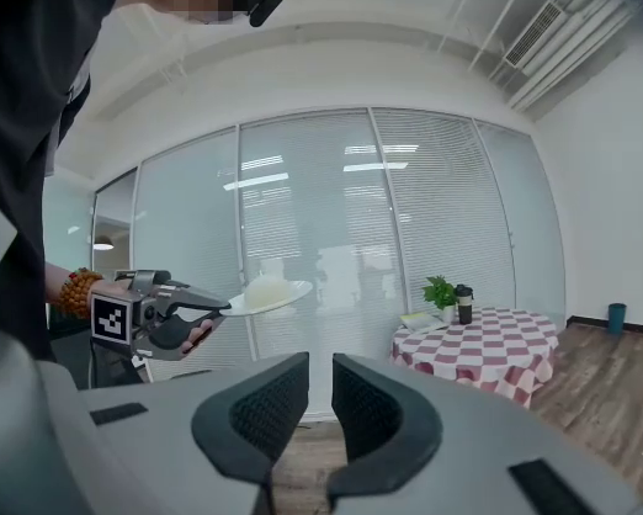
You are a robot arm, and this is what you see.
**Tell me which of point (192,218) and point (467,314) sits nearer to the lens. Tell me briefly.**
point (467,314)

**How far apart are point (153,244) and point (246,144) in real space, point to point? Tell me briefly.**
Just about 1.2 m.

**Guess how far point (370,280) is from the lens. Tell me briefly.**
Close to 1.2 m.

**Camera-to-point (153,244) range? Tell me briefly.**
About 1.3 m.

